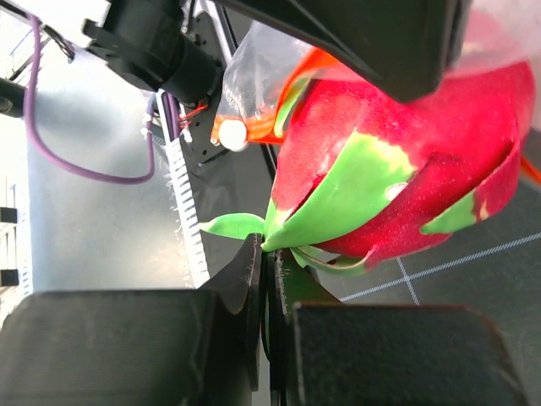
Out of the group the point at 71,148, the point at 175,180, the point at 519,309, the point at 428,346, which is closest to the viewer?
the point at 428,346

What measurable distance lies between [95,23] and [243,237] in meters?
0.231

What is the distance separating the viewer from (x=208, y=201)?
375 millimetres

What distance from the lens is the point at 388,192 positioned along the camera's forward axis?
97 mm

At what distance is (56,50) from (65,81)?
0.319ft

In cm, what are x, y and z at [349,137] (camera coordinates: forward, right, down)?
(9.9, 2.3, -1.9)

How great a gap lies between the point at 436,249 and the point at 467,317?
249 mm

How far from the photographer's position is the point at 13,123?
68.4 cm

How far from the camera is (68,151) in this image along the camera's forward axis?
0.551 meters

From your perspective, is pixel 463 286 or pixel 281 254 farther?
pixel 463 286

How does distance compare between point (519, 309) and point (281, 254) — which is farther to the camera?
point (519, 309)

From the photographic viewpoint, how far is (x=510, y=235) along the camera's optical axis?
23.3 cm

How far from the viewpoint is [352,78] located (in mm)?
104

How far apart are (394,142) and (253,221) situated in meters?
0.080

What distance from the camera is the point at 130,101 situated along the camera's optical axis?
48.7 centimetres

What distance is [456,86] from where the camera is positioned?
9.3cm

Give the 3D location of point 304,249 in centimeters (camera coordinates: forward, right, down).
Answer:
(12.3, 1.2, 1.8)

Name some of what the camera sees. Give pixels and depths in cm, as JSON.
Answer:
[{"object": "pink dragon fruit", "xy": [406, 160], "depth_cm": 9.4}]
